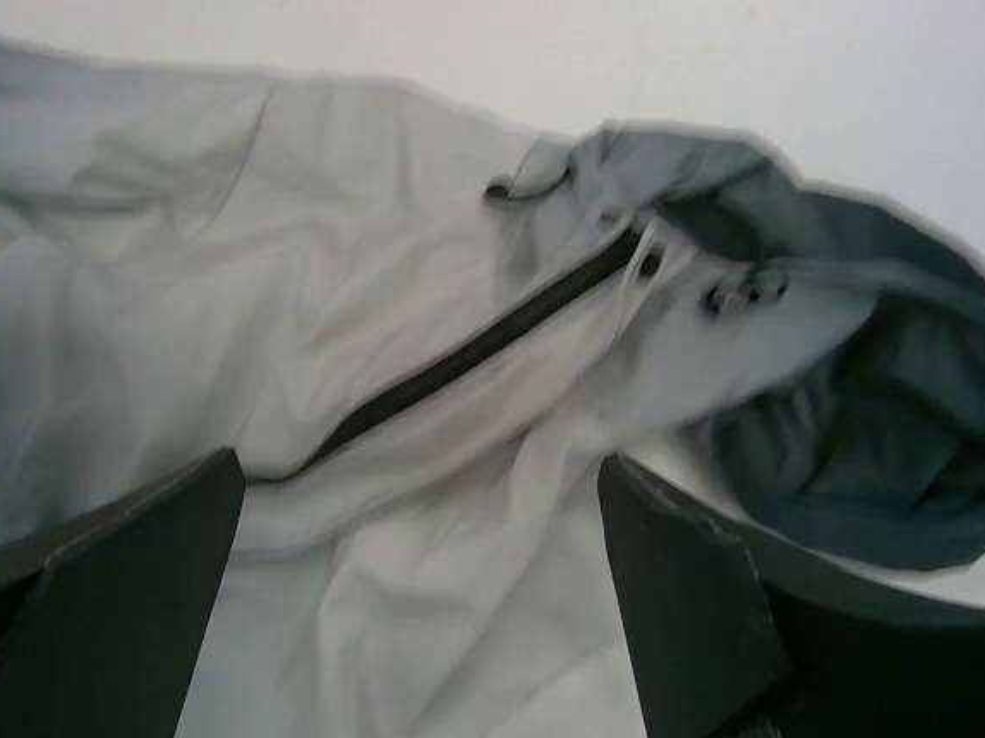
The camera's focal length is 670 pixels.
The left/right displacement of the hood at (x=860, y=435) relative to the tool tip is 186 mm right.
Along where the gripper points, the separation between its tips and the hood at (x=860, y=435) is 89 mm.
